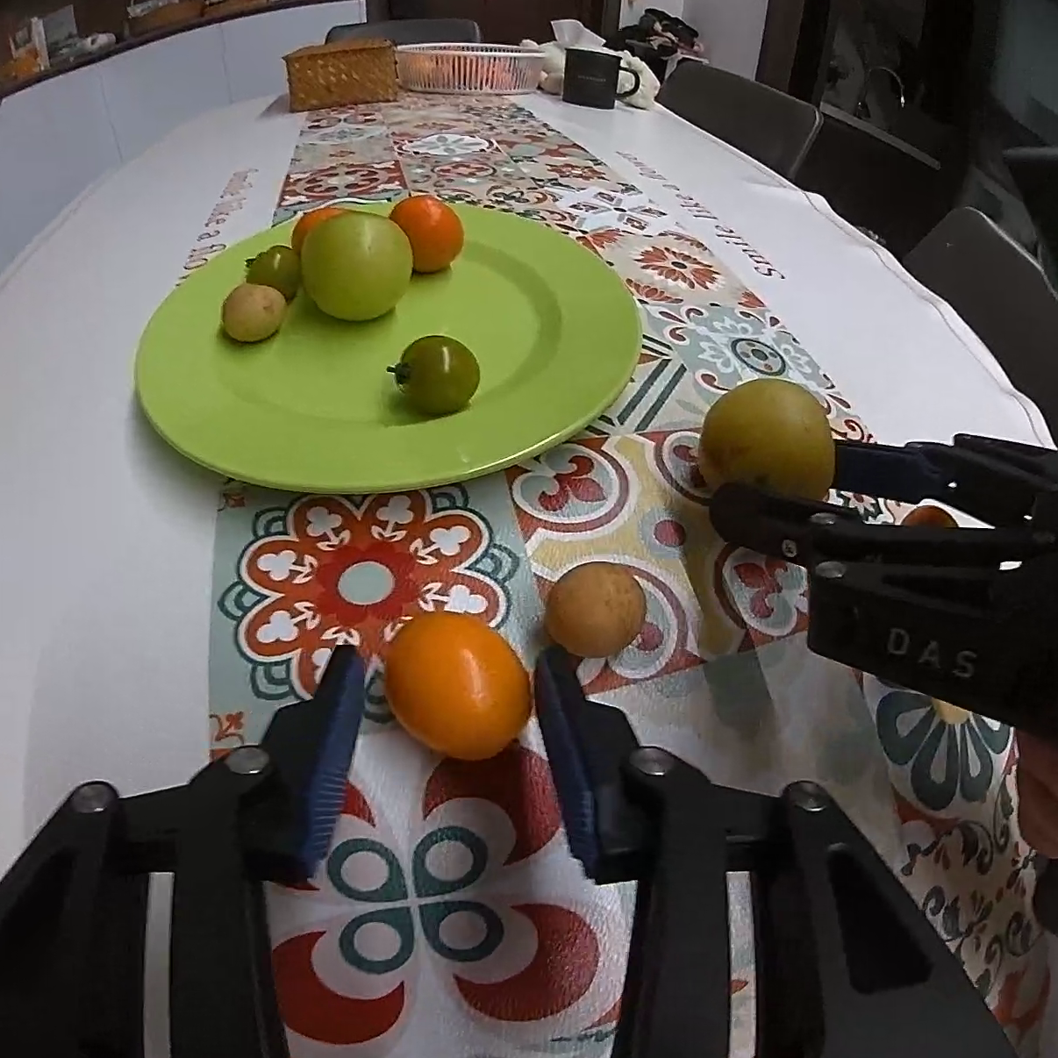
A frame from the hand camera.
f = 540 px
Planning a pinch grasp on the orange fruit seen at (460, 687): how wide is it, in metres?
Looks like 0.037 metres.
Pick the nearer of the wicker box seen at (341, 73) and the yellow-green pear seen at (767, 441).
I'd say the yellow-green pear.
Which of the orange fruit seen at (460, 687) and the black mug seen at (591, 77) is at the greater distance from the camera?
Looks like the black mug.
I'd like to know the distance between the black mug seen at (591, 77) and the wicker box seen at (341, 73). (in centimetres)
I get 36.0 centimetres.
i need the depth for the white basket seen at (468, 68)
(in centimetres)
Depth: 58.9 centimetres.
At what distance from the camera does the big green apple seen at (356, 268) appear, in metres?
That's 0.195 metres.
